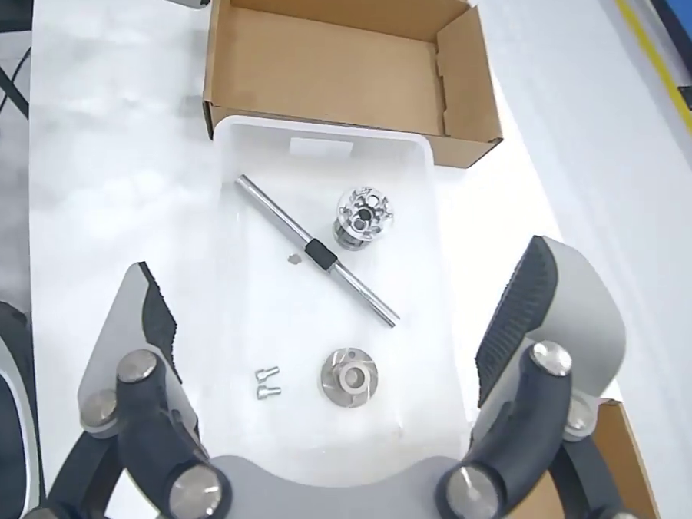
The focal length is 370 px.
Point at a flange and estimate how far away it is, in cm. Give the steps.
Position in the image: (348, 378)
Endpoints: (319, 377), (378, 377)
Apparent size = 378 − 319 = 59 px
True size ≈ 5.7 cm
Distance from the camera = focal length × true size / apparent size = 370 × 5.7 / 59 = 35.7 cm
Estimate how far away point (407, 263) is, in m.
0.406
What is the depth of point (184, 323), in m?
0.335
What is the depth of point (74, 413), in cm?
29.0
